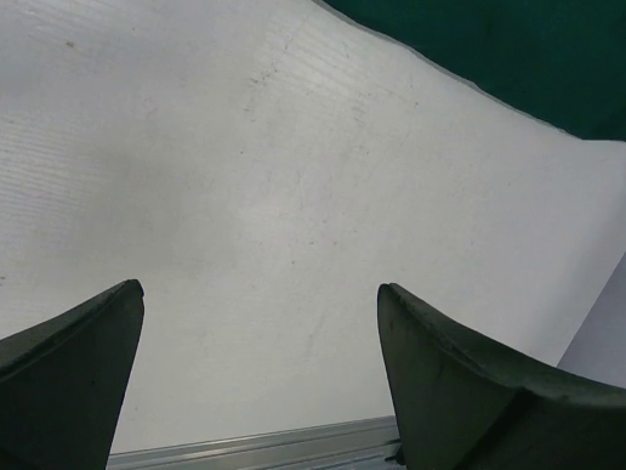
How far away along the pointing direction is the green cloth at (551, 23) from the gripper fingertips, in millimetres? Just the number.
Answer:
243
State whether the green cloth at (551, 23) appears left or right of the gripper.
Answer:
right
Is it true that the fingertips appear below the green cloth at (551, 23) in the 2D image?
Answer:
yes
